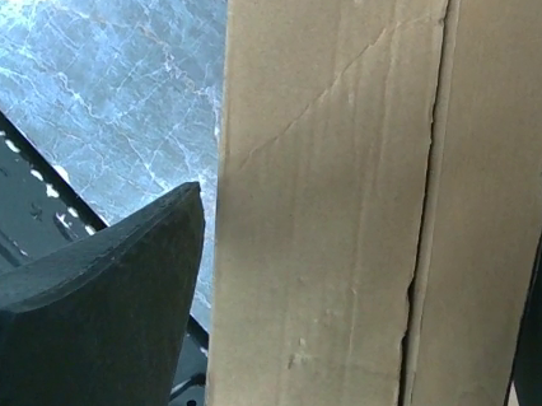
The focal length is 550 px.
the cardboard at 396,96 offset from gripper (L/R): 1.1 centimetres to the right
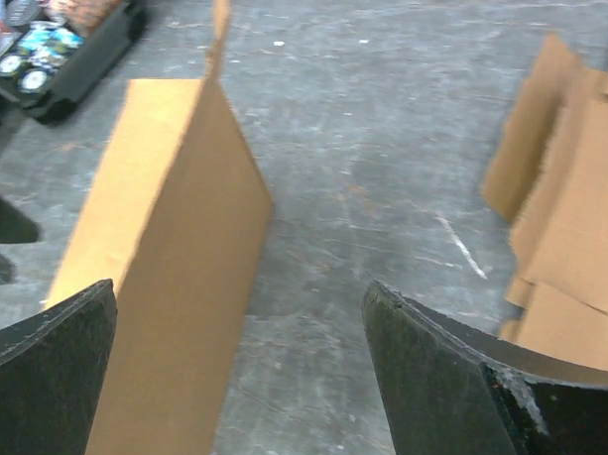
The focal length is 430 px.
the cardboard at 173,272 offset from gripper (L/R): 4.1 centimetres to the left
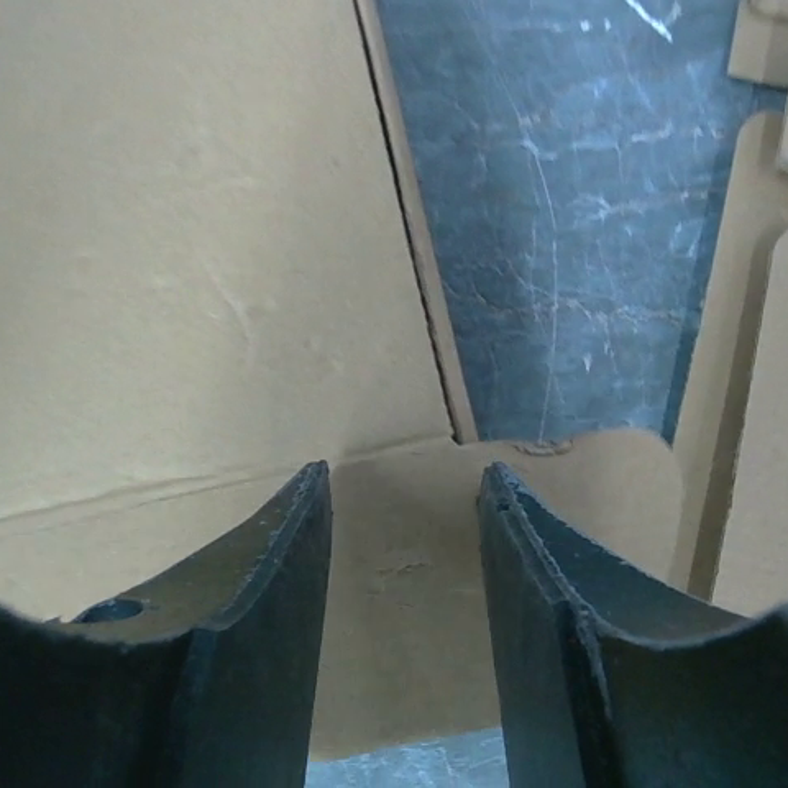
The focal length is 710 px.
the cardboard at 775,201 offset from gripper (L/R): 11.0 centimetres to the right
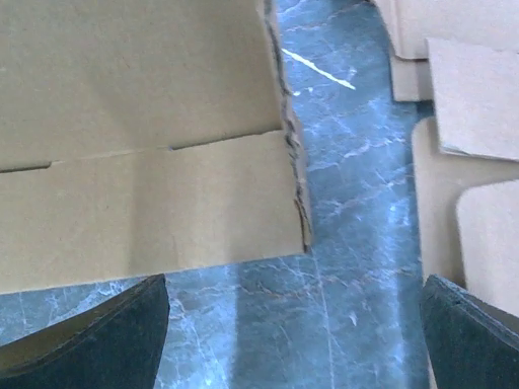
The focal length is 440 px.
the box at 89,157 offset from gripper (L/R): 9.6 centimetres to the left
